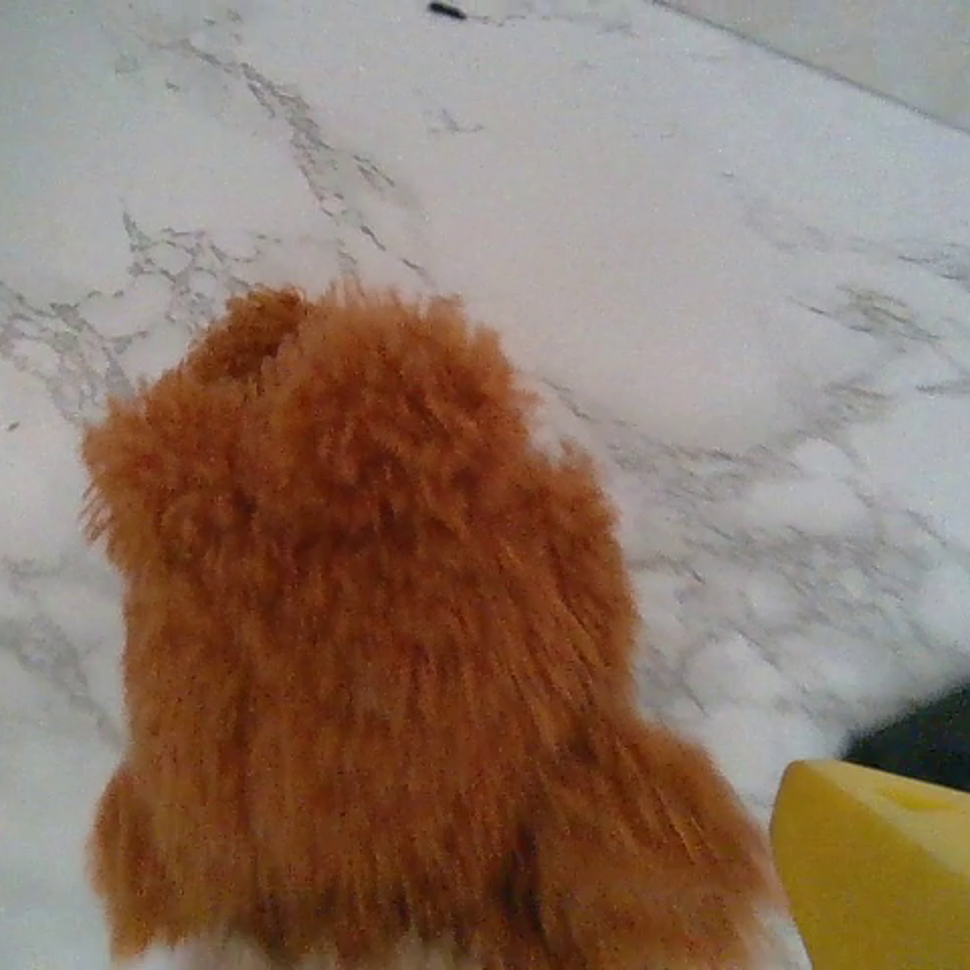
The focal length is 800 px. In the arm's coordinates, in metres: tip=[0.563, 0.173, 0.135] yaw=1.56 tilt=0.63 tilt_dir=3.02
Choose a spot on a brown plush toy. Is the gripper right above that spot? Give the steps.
Brown plush toy: at (389, 742)
Going straight down, the gripper lands at: (368, 764)
Offset right in the image ≈ 0.003 m
Offset up in the image ≈ 0.003 m
Image right, in the arm's axes = (cos(yaw), sin(yaw)) = (cos(1.56), sin(1.56)) = (0.011, 1.000)
Image up, in the arm's axes = (-sin(yaw), cos(yaw)) = (-1.000, 0.011)
Move = offset right × image right + offset up × image up = 0.003 × (0.011, 1.000) + 0.003 × (-1.000, 0.011) = (-0.003, 0.003) m
Goal = tip + move = (0.563, 0.173) + (-0.003, 0.003) = (0.560, 0.176) m
Distance to move = √((-0.003)² + 0.003²) = 0.004 m
Lined up (within 0.02 m)? 0.004 < 0.02, so yes
